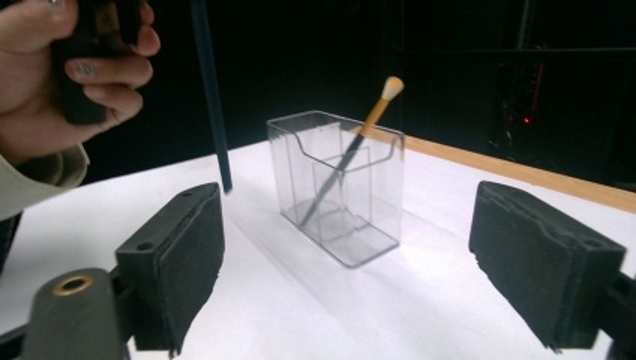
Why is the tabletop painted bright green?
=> It isn't green; the tabletop is white.
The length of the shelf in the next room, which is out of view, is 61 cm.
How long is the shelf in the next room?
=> 61 cm.
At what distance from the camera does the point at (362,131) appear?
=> 27.6cm.
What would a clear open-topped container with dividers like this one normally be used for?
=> It is normally used to hold and organize small items such as pens or brushes.
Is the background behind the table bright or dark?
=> Very dark, almost black.
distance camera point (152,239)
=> 6.4cm.
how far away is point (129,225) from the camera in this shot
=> 35.1cm.
